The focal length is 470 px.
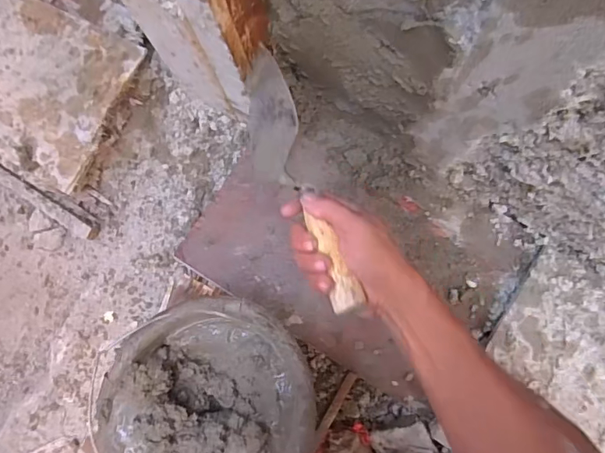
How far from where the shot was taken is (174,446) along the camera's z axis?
52.7cm

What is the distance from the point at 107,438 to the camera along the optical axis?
53.5cm

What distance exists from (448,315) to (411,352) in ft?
0.148

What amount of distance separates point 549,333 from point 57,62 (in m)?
0.803

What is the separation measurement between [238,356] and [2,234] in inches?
19.88

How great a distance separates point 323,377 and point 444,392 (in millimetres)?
324

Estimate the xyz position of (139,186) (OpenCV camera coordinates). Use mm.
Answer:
(-260, -63, 745)

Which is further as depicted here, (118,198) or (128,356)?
(118,198)

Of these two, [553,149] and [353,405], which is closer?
[553,149]

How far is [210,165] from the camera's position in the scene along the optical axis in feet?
2.422

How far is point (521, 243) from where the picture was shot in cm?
67.7

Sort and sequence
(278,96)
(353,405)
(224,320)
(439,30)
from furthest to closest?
(353,405) → (224,320) → (278,96) → (439,30)

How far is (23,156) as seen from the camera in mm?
685

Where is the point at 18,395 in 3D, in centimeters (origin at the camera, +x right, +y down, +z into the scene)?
(-46.2, 27.4, 74.0)

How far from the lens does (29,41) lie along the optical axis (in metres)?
0.725

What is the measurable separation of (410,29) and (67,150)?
51.3cm

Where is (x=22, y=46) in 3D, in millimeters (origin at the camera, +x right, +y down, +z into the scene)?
(-433, -277, 726)

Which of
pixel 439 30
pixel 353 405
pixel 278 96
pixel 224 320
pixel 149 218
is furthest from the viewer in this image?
pixel 149 218

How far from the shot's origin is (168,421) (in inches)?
20.92

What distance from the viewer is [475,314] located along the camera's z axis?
0.671 meters

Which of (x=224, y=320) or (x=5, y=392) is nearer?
(x=224, y=320)

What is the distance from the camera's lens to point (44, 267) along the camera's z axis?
763 millimetres

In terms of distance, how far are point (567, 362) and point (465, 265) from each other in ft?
0.579
